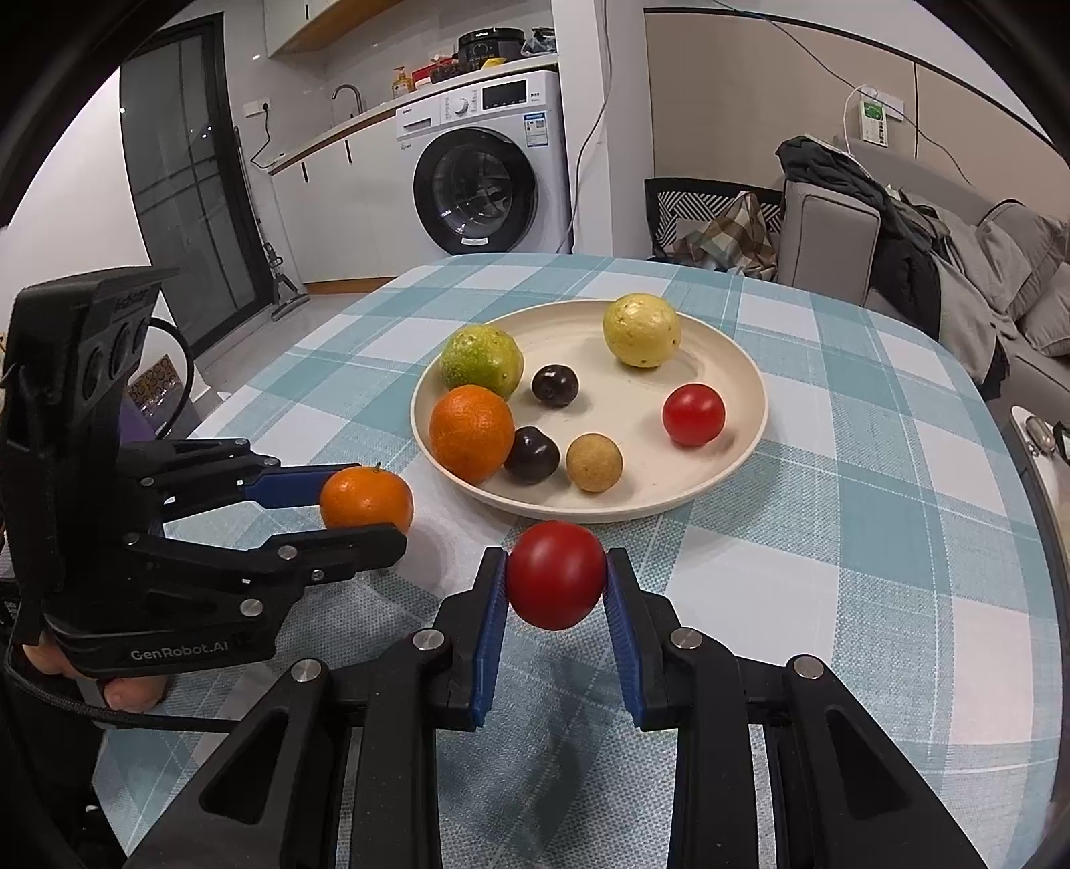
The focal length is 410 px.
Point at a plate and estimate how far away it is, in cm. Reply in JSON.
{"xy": [622, 400], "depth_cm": 23.8}
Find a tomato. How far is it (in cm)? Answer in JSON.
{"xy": [555, 568], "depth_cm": 10.6}
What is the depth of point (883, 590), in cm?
13.5
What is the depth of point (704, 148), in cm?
113.6
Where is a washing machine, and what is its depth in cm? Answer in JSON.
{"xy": [485, 164], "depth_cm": 116.7}
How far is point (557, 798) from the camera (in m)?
0.10
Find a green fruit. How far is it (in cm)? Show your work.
Position in the image: (485, 357)
Endpoints: (442, 352), (524, 367)
Size in pixels = sqrt((524 - 442)^2 + (367 - 352)^2) = 83 px
Actual size ≈ 4.6 cm
Distance from the camera = focal length * actual size / size in pixels = 410 * 4.6 / 83 = 22.7 cm
